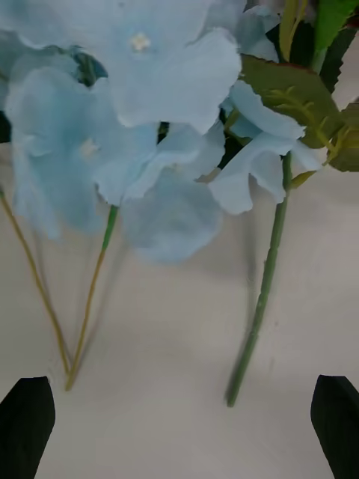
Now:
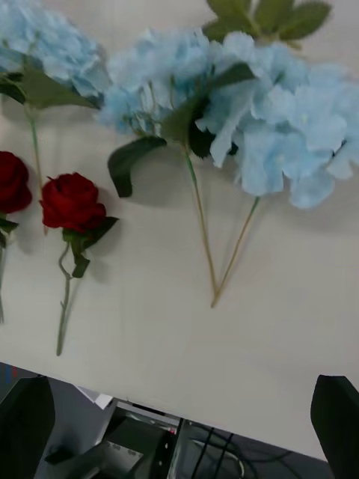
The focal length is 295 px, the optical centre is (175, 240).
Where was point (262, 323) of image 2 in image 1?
[144, 415]
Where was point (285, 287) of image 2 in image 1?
[172, 362]
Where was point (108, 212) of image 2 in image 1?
out of view
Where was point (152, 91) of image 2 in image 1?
out of view
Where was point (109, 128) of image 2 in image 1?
out of view
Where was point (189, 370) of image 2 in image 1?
out of view
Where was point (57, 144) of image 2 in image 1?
out of view
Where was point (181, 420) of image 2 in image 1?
out of view
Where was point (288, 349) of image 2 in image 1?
[184, 449]
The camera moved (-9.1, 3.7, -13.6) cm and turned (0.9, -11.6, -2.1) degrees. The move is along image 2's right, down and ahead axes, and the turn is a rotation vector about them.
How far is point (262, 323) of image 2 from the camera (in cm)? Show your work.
In image 1: (144, 415)
Lens distortion: small
Corrected for the turn = (144, 415) rotated by (-0.9, 11.6, 2.1) degrees = (197, 421)
Disparity in y = 421 − 323 = 98 px
Pixels from centre = 421 − 240 = 181 px
Depth = (focal length × move down − pixels from centre × move ahead) ÷ disparity = (295 × 3.7 − 181 × (-13.6)) ÷ 98 = (1091.5 − (-2461.6)) ÷ 98 = 3553.1 ÷ 98 = 36.3 cm
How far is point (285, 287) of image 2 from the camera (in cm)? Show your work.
In image 1: (172, 362)
Lens distortion: small
Corrected for the turn = (172, 362) rotated by (-0.9, 11.6, 2.1) degrees = (228, 371)
Disparity in y = 371 − 287 = 84 px
Pixels from centre = 371 − 240 = 131 px
Depth = (focal length × move down − pixels from centre × move ahead) ÷ disparity = (295 × 3.7 − 131 × (-13.6)) ÷ 84 = (1091.5 − (-1781.6)) ÷ 84 = 2873.1 ÷ 84 = 34.2 cm
